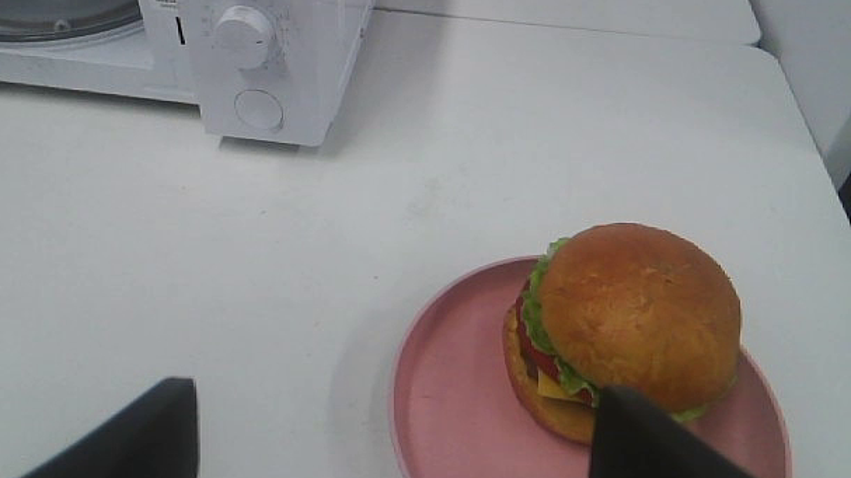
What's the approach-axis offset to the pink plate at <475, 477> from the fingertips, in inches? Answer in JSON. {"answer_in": 7.7}
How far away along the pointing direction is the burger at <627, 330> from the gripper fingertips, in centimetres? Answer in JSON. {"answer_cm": 17.4}
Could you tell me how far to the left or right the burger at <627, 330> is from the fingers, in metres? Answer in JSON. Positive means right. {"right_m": 0.103}
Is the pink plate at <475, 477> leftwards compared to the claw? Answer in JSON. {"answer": false}
